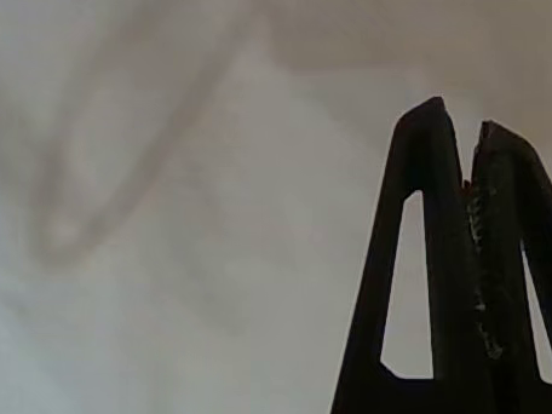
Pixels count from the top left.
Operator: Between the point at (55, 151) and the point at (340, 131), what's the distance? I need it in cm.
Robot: 8.8 cm.
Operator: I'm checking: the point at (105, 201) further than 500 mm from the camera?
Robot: No.
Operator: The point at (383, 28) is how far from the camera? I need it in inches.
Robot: 9.3 in.
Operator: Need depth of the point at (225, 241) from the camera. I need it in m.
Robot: 0.257 m.
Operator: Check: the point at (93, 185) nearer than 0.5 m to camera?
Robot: Yes.
